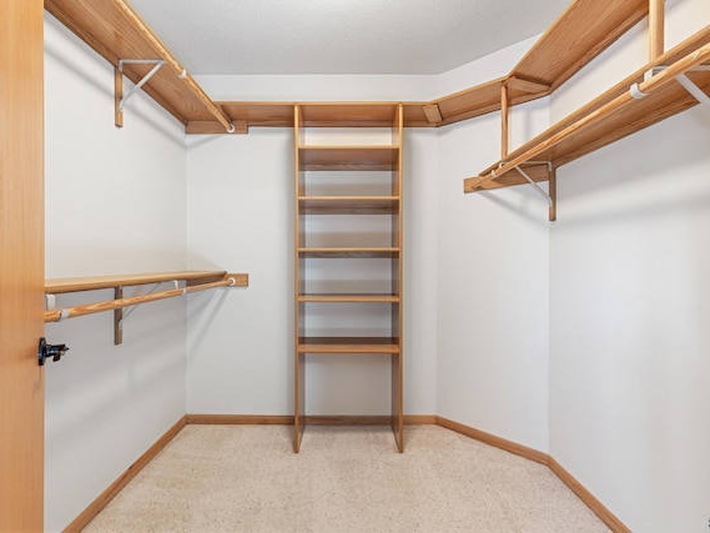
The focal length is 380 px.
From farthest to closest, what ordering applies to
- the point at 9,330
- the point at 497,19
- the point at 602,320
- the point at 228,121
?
the point at 228,121
the point at 497,19
the point at 602,320
the point at 9,330

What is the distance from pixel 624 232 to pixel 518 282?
72 centimetres

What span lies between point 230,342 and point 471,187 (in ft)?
6.31

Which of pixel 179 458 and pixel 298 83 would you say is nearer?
pixel 179 458

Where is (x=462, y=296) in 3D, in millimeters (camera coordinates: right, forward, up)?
(700, 2545, -196)

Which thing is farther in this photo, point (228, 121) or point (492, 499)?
point (228, 121)

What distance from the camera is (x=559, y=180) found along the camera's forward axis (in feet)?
6.83

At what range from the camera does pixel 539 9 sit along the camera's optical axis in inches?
79.1

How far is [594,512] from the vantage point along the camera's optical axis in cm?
178

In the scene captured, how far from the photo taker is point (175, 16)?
6.58ft

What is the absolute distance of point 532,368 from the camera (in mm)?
2247

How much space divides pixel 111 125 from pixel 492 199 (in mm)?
2104

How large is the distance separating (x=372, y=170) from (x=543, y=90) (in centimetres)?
110

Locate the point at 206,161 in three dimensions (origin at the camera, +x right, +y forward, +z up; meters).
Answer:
(-1.04, 2.65, 0.73)

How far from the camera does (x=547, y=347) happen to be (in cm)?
220

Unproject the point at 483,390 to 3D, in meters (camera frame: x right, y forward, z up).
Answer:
(0.80, 2.45, -0.78)

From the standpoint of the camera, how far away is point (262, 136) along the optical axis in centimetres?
266

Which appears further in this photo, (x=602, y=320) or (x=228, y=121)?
(x=228, y=121)

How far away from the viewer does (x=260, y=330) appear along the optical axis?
8.77ft

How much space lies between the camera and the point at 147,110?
2114 mm

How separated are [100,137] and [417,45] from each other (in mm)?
1803

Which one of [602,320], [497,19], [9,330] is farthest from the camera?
[497,19]

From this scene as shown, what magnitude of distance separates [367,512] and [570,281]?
1.50 m
